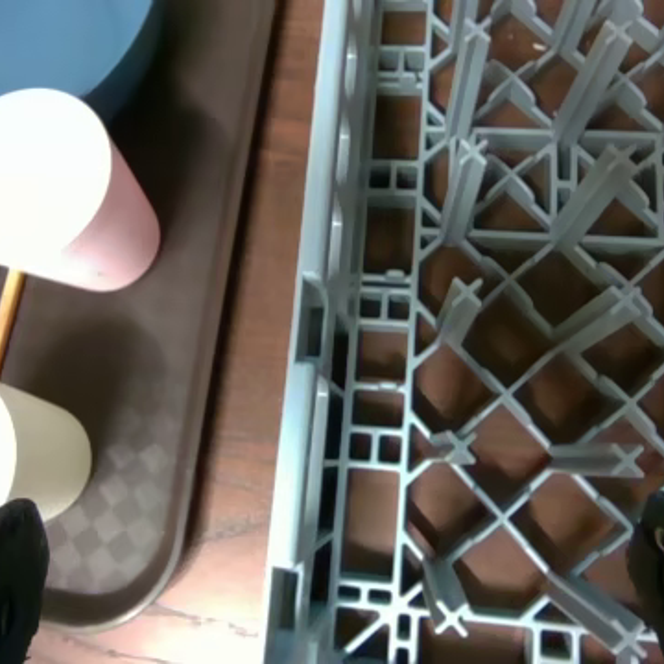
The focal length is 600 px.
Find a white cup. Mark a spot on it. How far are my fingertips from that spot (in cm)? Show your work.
Where the fingertips would meet: at (327, 549), depth: about 9.5 cm
White cup: at (45, 211), depth: about 24.1 cm
Forward = object depth - fingertip depth = 24.1 - 9.5 = 14.6 cm
Right of the fingertips: about -11.4 cm
Down from the fingertips: about -8.2 cm
Straight-line distance = sqrt(forward^2 + right^2 + down^2) = sqrt(14.6^2 + (-11.4)^2 + (-8.2)^2) = 20.3 cm
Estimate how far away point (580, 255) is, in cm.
28.7
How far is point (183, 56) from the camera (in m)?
0.347
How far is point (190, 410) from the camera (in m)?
0.301
